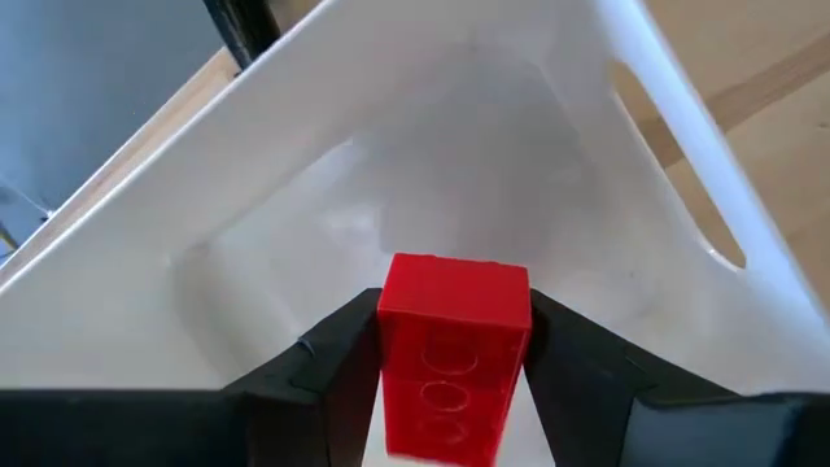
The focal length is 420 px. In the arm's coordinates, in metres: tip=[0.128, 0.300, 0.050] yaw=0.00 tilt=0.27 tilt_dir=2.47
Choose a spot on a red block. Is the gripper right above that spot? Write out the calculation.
Red block: pixel (454, 306)
Where the gripper would land: (457, 310)
Error right in the picture ≈ 0.001 m
Error up in the picture ≈ 0.007 m
Picture right, in the arm's axes = (cos(yaw), sin(yaw)) = (cos(0.00), sin(0.00)) = (1.000, 0.000)
Picture up, in the arm's axes = (-sin(yaw), cos(yaw)) = (0.000, 1.000)
Move = error right · picture right + error up · picture up = 0.001 · (1.000, 0.000) + 0.007 · (0.000, 1.000) = (0.001, 0.007) m
Target = tip + move = (0.128, 0.300) + (0.001, 0.007) = (0.129, 0.307) m
Distance to move = √(0.001² + 0.007²) = 0.007 m
Lined up (within 0.02 m)? 0.007 < 0.02, so yes
